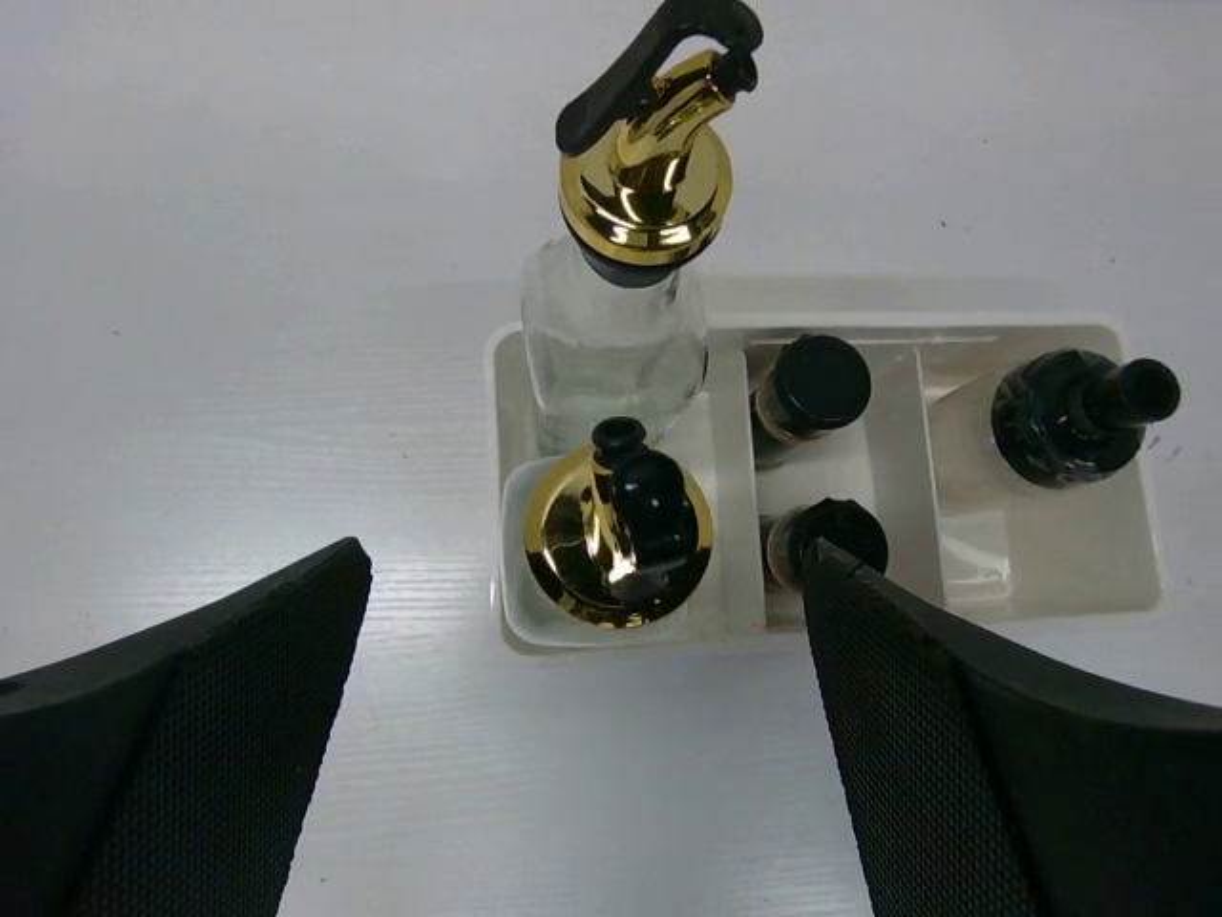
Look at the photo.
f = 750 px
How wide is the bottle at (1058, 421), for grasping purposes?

~0.055 metres.

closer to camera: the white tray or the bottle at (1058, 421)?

The bottle.

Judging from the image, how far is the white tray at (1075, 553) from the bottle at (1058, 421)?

~0.101 metres.

